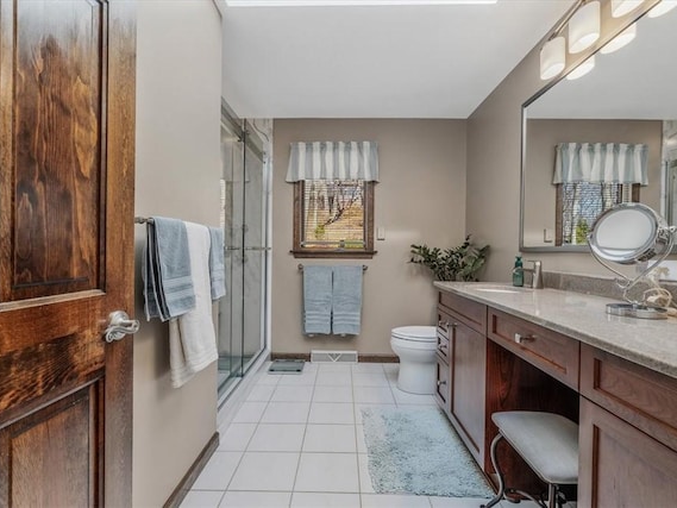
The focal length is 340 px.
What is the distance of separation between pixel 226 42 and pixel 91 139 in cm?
162

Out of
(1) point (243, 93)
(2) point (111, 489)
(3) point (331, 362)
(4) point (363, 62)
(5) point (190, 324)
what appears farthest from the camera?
(3) point (331, 362)

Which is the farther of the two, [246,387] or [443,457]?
[246,387]

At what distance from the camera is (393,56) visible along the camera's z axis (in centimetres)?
213

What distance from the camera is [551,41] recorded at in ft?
5.82

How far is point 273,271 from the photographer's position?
3210mm

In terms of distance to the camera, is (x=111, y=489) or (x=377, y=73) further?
(x=377, y=73)

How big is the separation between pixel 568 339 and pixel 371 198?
2354mm

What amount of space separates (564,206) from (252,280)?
7.74 feet

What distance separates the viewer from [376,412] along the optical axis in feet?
7.26

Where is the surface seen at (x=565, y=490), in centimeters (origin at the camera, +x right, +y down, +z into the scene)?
(94, 99, 141)

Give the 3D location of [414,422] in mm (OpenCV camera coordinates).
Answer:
(467, 1042, 2078)

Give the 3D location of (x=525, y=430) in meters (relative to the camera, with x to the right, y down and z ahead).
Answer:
(0.67, 0.64, 1.22)

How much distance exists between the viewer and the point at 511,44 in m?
2.03

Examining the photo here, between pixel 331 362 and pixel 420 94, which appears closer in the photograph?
pixel 420 94

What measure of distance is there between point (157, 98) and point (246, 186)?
1.66 m

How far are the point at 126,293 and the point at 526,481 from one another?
1.74 metres

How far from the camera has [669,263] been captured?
1264 mm

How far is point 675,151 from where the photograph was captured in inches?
48.8

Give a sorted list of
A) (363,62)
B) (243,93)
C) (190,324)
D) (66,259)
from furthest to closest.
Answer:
(243,93) > (363,62) > (190,324) > (66,259)

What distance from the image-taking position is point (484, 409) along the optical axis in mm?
1548

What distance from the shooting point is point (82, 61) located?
0.72 metres

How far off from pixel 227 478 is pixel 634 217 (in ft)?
6.62
